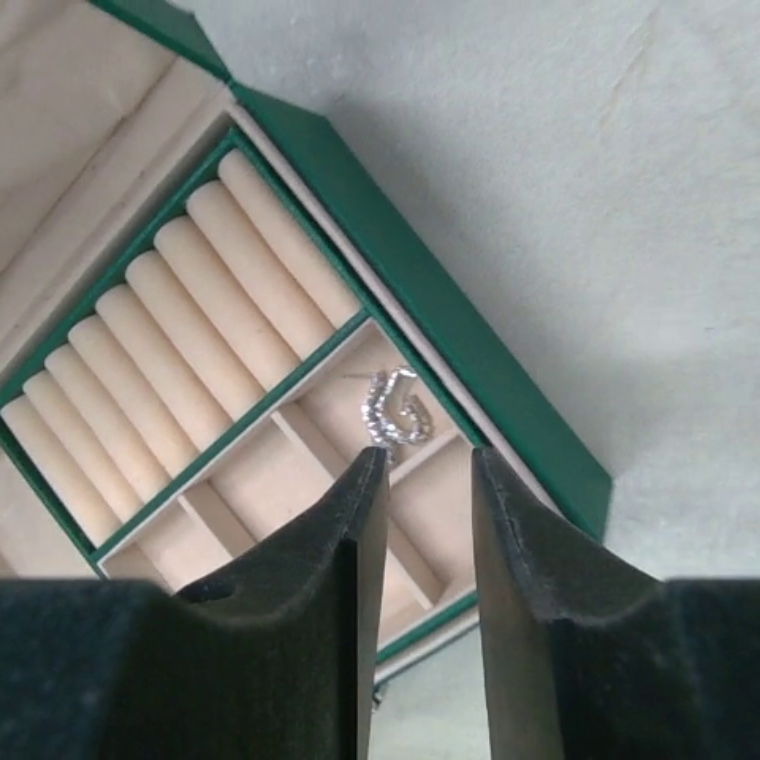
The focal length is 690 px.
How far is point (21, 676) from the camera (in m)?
0.031
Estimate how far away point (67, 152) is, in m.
0.204
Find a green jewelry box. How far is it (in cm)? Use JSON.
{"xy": [34, 494], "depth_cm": 27.4}
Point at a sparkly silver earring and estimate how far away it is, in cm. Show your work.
Pixel: (420, 428)
Opposite edges: (382, 371), (404, 444)
Span in the image = sqrt((404 - 382)**2 + (444 - 371)**2) = 76 px
Real span ~ 2.4 cm
Depth = focal length * real span / span in the image = 690 * 2.4 / 76 = 21.8 cm
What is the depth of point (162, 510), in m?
0.236
